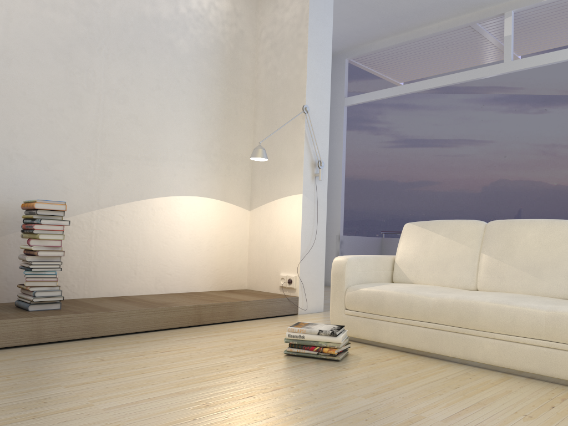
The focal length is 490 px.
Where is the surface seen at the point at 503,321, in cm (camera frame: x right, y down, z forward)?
(116, 57, 259)

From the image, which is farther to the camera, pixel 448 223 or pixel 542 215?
pixel 542 215

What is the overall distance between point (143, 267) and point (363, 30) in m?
4.57

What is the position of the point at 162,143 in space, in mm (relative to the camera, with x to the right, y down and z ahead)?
(-1046, -601, 4246)

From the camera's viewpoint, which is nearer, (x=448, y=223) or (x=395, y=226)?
(x=448, y=223)

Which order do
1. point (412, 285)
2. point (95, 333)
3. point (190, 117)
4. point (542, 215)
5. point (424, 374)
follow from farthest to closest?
point (542, 215), point (190, 117), point (412, 285), point (95, 333), point (424, 374)

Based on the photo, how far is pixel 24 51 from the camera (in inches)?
136

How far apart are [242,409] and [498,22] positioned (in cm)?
604

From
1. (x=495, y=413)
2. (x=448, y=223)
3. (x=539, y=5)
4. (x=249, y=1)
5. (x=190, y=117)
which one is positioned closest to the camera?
(x=495, y=413)

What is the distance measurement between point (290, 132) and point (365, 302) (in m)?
1.99

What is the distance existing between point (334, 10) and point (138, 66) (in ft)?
10.2

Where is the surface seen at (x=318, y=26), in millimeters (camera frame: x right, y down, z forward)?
(328, -1760, 4651)

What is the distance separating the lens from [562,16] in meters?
5.95

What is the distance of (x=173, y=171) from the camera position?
14.2 feet

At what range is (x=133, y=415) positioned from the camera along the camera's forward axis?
179 centimetres

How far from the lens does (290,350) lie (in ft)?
9.20

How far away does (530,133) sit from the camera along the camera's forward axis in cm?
1055

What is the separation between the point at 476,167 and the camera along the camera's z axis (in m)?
10.6

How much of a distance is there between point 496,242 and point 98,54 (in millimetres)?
3254

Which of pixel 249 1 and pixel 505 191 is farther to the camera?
pixel 505 191

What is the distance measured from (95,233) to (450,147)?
8.67 meters

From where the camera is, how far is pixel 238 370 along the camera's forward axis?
2.45 meters

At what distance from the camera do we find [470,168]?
10604mm
